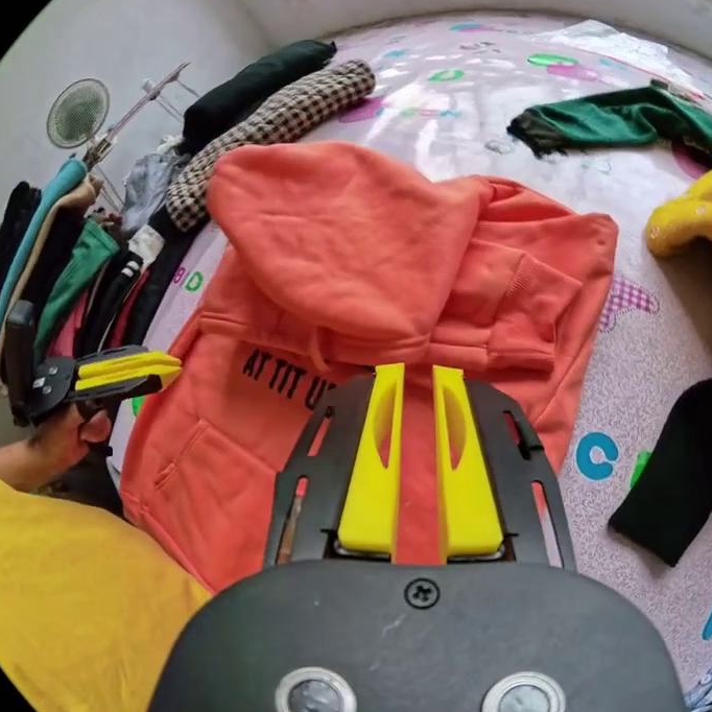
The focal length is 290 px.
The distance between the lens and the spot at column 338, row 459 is 7.8 cm.
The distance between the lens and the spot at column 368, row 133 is 45.0 cm.
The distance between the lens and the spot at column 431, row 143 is 37.5 cm.
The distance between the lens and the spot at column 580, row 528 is 16.3 cm.
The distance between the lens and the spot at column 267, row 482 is 28.5 cm.
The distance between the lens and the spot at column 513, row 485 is 6.2 cm.
